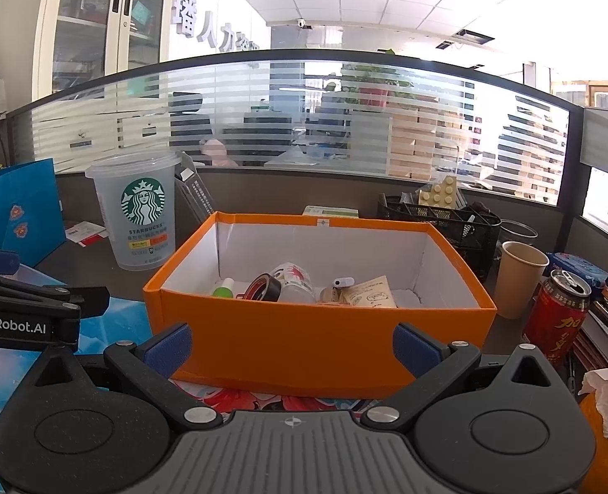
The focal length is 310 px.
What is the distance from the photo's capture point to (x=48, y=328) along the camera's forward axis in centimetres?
10.1

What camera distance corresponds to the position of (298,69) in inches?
18.83

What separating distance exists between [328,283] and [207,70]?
0.441m

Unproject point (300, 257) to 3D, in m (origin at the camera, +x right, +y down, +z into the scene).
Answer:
(-0.005, 0.014, 0.418)

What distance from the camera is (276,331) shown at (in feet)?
0.741

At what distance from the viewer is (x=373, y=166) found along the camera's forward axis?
0.531 metres

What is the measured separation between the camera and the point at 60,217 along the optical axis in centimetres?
52.5

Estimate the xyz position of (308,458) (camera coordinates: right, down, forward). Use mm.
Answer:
(1, 36, 44)

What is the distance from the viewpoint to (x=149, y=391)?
0.060m

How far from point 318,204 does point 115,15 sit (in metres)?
1.150

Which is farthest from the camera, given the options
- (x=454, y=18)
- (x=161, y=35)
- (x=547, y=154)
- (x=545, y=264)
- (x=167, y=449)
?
(x=454, y=18)

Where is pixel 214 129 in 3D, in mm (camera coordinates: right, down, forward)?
(-168, -222, 542)

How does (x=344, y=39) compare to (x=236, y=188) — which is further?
(x=344, y=39)

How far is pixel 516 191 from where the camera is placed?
1.637 feet

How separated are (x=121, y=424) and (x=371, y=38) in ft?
17.985

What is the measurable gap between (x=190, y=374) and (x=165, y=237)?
28.3cm

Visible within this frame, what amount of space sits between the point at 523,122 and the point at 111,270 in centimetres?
79.0

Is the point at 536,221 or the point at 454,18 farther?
the point at 454,18

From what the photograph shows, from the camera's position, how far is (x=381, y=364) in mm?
236

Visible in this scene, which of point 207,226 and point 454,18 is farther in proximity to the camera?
point 454,18

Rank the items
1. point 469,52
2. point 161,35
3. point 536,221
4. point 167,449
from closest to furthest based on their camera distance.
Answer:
point 167,449
point 536,221
point 161,35
point 469,52

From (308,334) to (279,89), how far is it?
1.443 ft

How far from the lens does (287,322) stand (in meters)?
0.222
